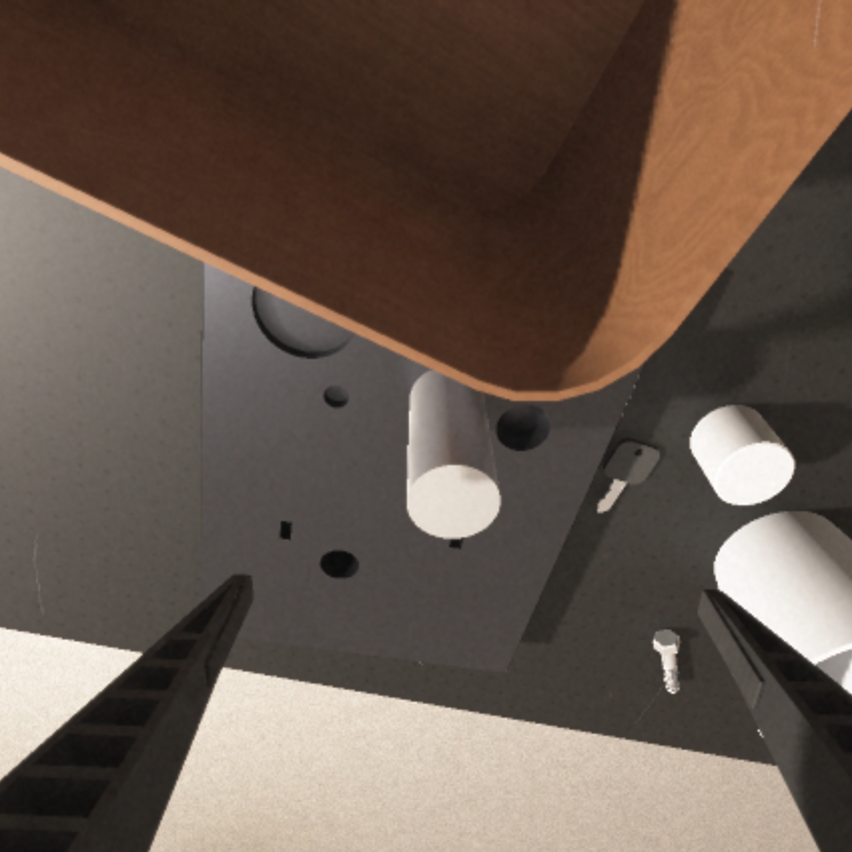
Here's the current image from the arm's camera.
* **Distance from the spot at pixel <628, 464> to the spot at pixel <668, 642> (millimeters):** 122
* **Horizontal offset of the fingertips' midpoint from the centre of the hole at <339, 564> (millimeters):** 108
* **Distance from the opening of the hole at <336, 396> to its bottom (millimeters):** 5
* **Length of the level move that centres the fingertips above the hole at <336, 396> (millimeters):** 46
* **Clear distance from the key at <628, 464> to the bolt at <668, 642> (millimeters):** 98
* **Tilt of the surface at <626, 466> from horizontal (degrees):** 1
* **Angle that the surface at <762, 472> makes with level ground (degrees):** 0
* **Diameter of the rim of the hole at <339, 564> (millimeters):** 18
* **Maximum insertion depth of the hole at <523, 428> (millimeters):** 14
